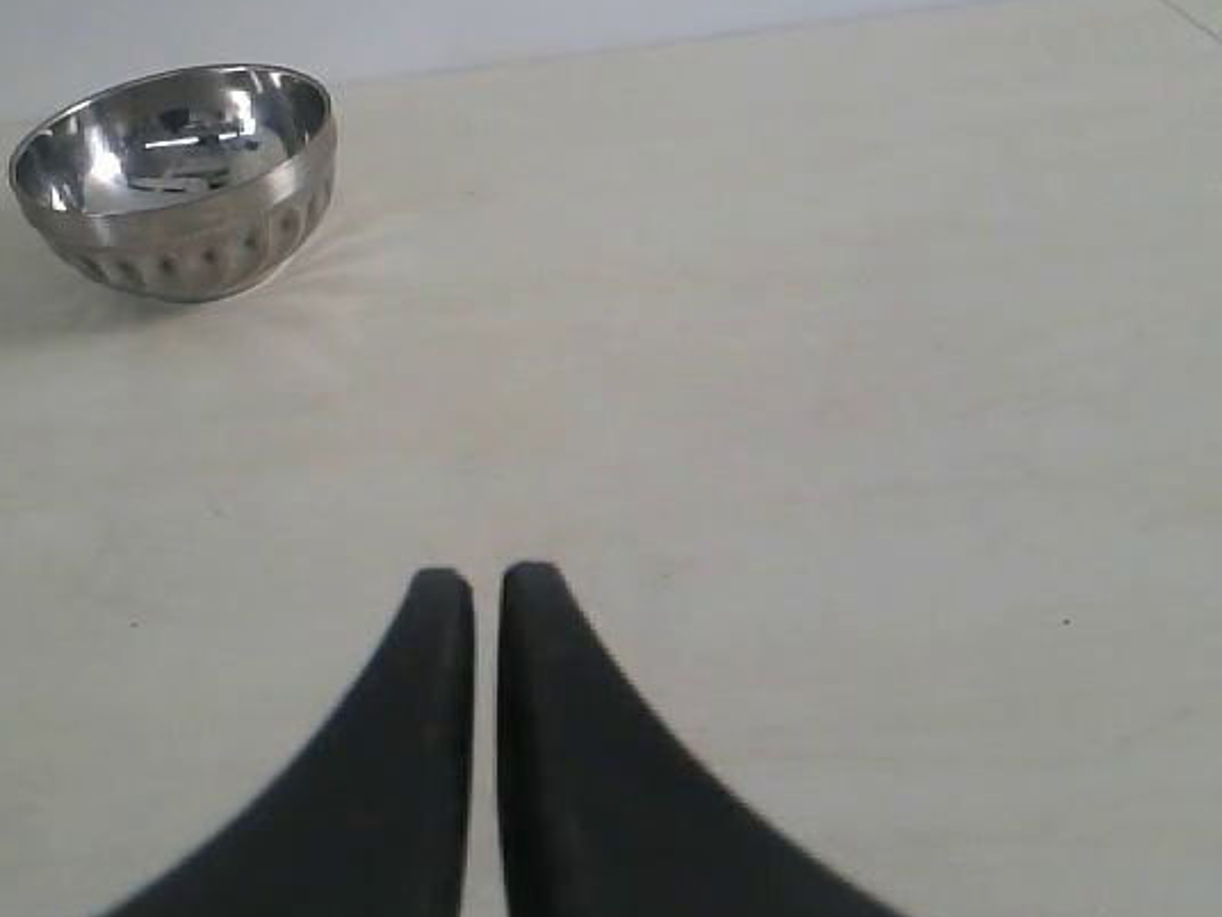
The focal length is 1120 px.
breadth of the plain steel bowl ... 12.0 centimetres
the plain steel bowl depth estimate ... 42.2 centimetres
